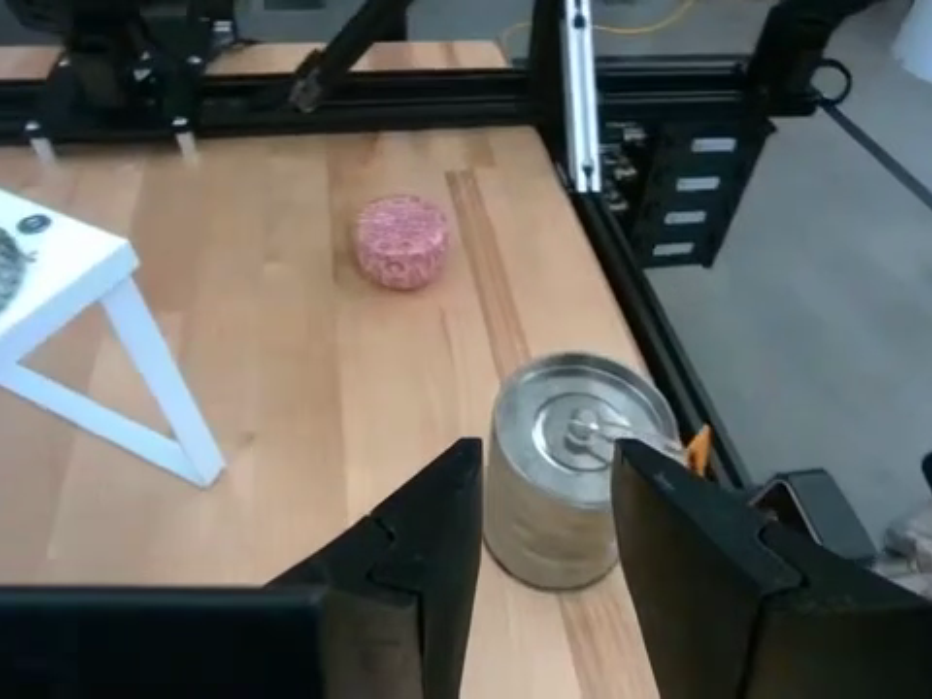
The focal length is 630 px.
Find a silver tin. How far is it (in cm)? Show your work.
Position in the image: (573, 391)
Edges: (510, 571), (615, 361)
Size in the image = sqrt((615 - 510)^2 + (571 - 361)^2) = 235 px
Physical size ≈ 11.0 cm
Depth = focal length * physical size / size in the image = 630 * 11.0 / 235 = 29.5 cm
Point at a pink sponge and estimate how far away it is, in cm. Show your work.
Position in the image: (400, 222)
Edges: (356, 242), (445, 242)
Size in the image = 445 - 356 = 89 px
Physical size ≈ 5.7 cm
Depth = focal length * physical size / size in the image = 630 * 5.7 / 89 = 40.3 cm
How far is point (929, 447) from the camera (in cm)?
141.1
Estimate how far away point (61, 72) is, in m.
0.519
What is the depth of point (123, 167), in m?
0.494
